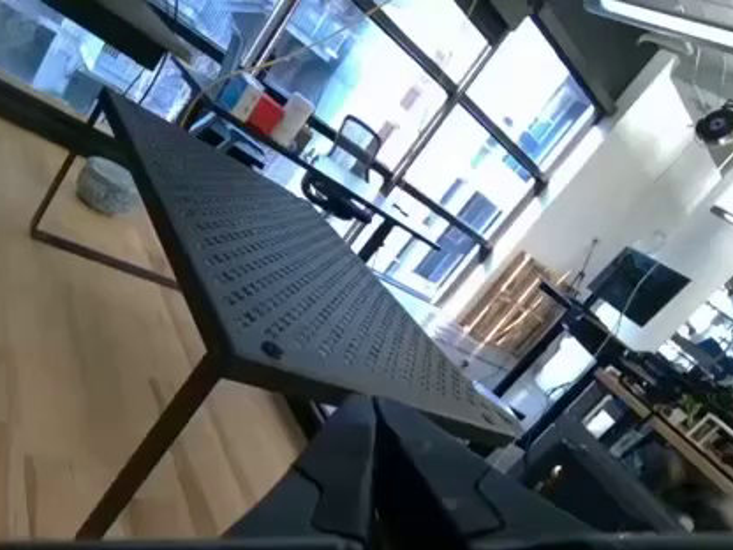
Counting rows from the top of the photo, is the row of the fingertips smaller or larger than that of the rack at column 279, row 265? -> larger
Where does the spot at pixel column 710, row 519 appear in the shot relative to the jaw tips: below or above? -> below
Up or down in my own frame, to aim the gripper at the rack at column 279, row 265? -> down
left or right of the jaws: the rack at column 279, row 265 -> left
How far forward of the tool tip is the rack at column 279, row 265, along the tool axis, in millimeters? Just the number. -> 225
